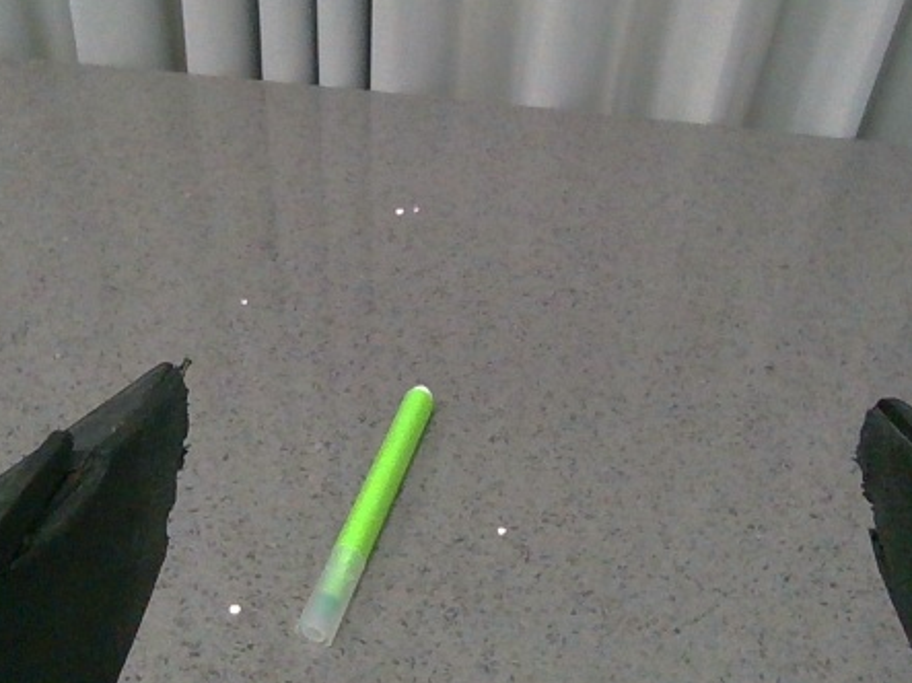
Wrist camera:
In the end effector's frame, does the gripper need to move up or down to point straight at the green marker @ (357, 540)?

down

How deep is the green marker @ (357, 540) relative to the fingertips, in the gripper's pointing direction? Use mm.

roughly 150 millimeters

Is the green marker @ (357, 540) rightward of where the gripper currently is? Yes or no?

no

